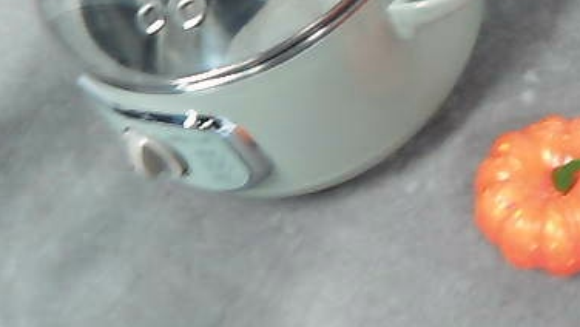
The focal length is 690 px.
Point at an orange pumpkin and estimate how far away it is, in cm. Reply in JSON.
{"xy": [559, 184], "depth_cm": 33.4}
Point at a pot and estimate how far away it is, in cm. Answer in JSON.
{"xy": [205, 19], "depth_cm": 49.1}
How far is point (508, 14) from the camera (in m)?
0.444
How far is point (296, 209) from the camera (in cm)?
44.7
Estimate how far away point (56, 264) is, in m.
0.502
